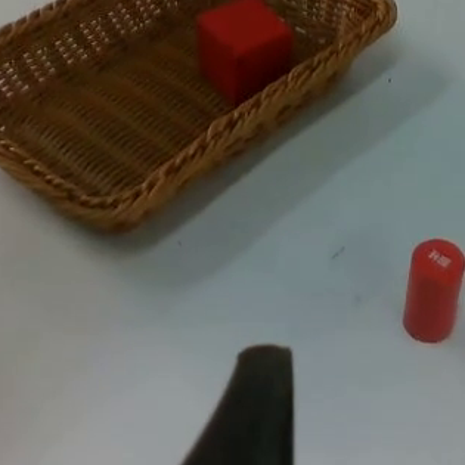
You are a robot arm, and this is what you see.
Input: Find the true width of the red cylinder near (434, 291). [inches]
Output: 1.1
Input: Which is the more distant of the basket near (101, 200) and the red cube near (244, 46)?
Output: red cube
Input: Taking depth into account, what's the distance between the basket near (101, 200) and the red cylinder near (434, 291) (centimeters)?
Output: 19.1
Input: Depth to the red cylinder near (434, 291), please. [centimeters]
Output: 47.4
